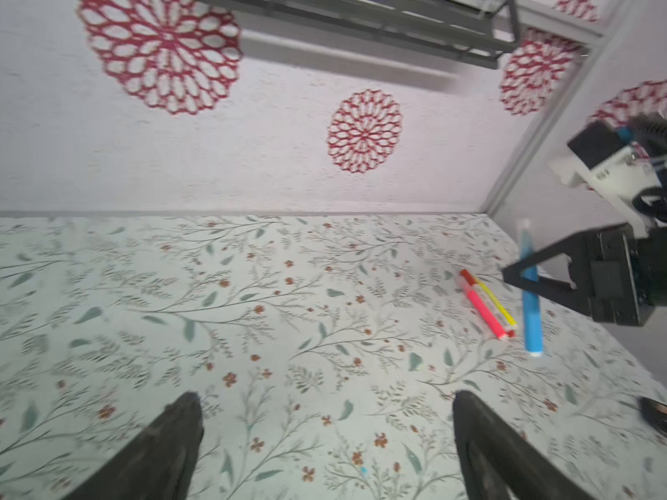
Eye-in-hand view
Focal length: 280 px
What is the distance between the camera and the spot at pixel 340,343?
Around 42.1 centimetres.
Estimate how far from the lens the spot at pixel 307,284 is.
Around 48.8 centimetres.
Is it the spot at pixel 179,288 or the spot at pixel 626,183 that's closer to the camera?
The spot at pixel 626,183.
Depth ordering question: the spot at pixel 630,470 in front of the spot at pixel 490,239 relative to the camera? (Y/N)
Y.
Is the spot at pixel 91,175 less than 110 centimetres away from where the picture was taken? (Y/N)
Y.
